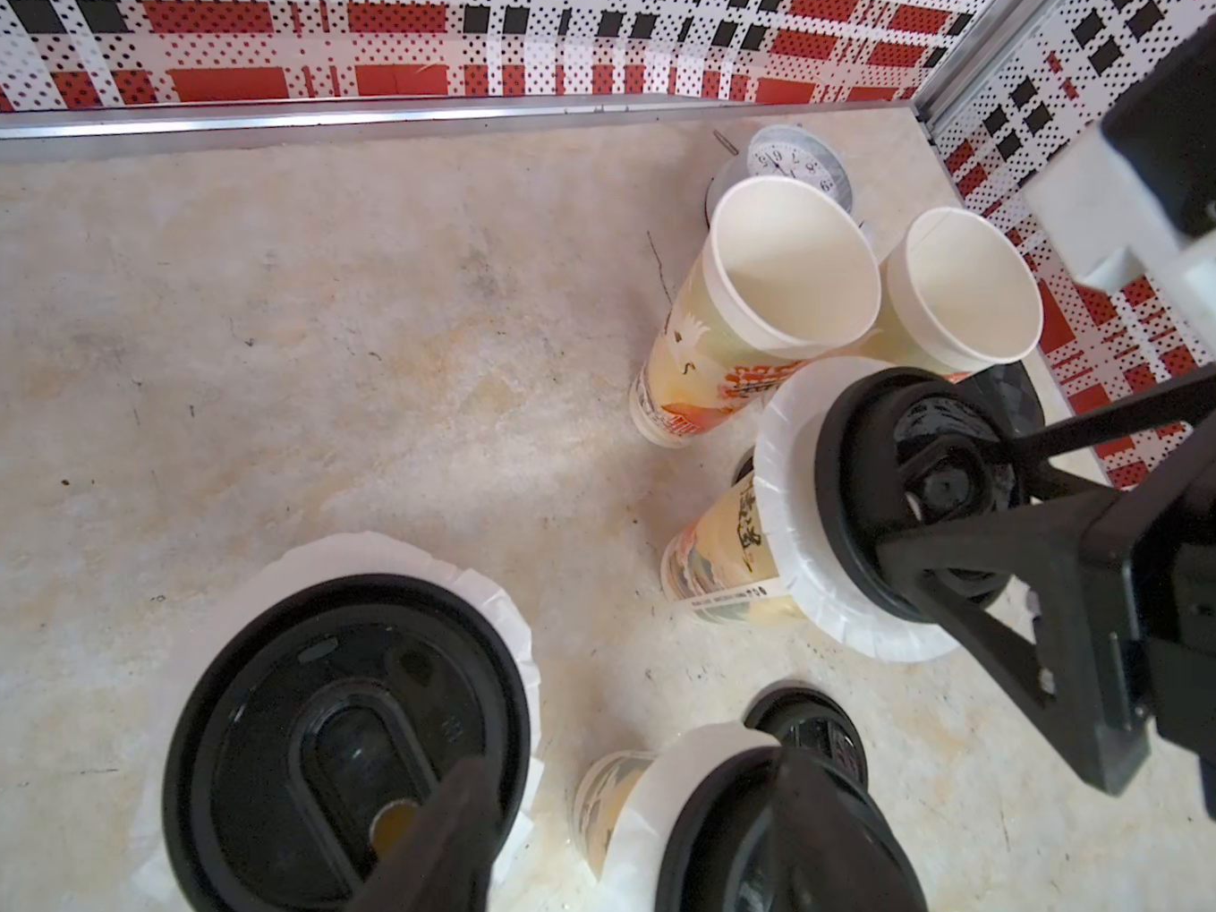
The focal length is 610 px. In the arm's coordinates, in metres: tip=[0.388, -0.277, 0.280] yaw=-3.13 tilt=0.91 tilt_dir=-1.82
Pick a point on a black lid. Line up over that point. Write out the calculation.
Black lid: pixel (367, 685)
Going straight down, the gripper lands at: (532, 755)
Gap right in the picture ≈ -0.046 m
Gap up in the picture ≈ 0.017 m
Picture right, in the arm's axes = (cos(yaw), sin(yaw)) = (cos(-3.13), sin(-3.13)) = (-1.000, -0.012)
Picture up, in the arm's axes = (-sin(yaw), cos(yaw)) = (0.012, -1.000)
Move = gap right * picture right + gap up * picture up = -0.046 * (-1.000, -0.012) + 0.017 * (0.012, -1.000) = (0.046, -0.016) m
Target = tip + move = (0.388, -0.277) + (0.046, -0.016) = (0.434, -0.293) m
Distance to move = sqrt(0.046^2 + (-0.016)^2) = 0.049 m
Lined up before moving (within 0.02 m)? 0.049 >= 0.02, so no
